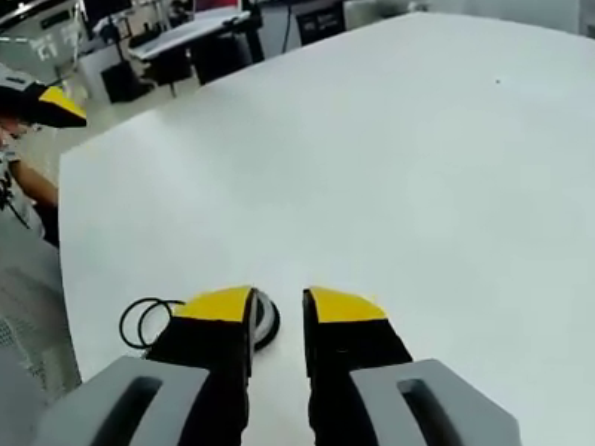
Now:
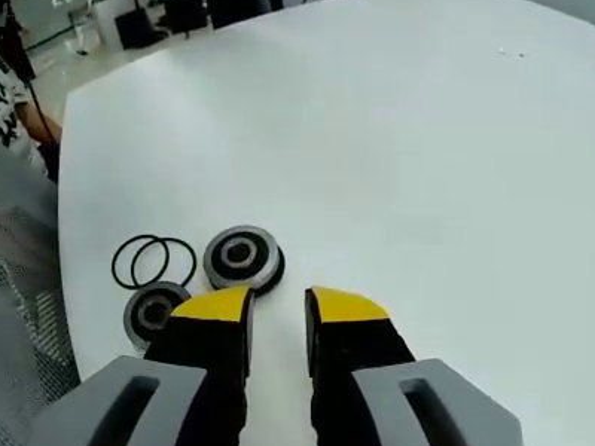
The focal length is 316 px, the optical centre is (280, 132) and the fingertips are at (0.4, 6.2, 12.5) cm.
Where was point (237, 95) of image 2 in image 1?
[226, 153]
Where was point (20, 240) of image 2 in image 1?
[24, 300]
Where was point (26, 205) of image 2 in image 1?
[27, 267]
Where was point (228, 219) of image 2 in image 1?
[228, 273]
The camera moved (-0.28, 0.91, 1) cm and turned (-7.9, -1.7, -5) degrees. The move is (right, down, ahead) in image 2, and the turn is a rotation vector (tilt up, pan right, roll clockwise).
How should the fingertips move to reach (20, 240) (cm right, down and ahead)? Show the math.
In image 1: (24, 300)
Lens distortion: too large to triangulate
Depth: about 18.1 cm
Right of the camera: about -21.3 cm
Down from the camera: about 8.8 cm
Offset = (right, down, depth) - fingertips = (-21.3, 8.8, 18.1) - (0.4, 6.2, 12.5) = (-21.7, 2.6, 5.6) cm
Is that point where the fingertips would close? no
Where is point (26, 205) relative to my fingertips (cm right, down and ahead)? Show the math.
In image 1: (27, 267)
Lens distortion: too large to triangulate
Depth: about 21.4 cm
Right of the camera: about -23.3 cm
Down from the camera: about 6.8 cm
Offset = (right, down, depth) - fingertips = (-23.3, 6.8, 21.4) - (0.4, 6.2, 12.5) = (-23.7, 0.6, 8.9) cm
Is that point where the fingertips would close? no
